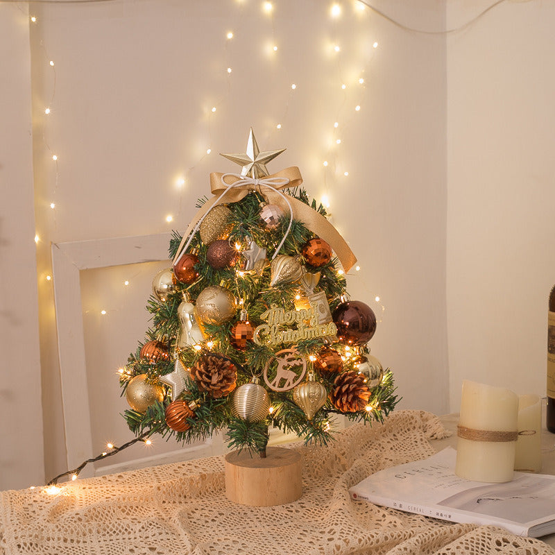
3D dist the cream pillar candle near [486, 433] to the copper ornament ball near [354, 322] (metres): 0.21
the gold teardrop ornament near [310, 396] max extent (metres): 0.06
width across the cream pillar candle near [486, 433] (metres): 0.07
the cream pillar candle near [486, 433] major axis length (metres): 0.12
the gold glitter star near [253, 159] width, estimated (metres): 0.08
camera range to the gold teardrop ornament near [310, 396] (metres): 1.18
the copper ornament ball near [354, 322] est. width (metres): 0.06
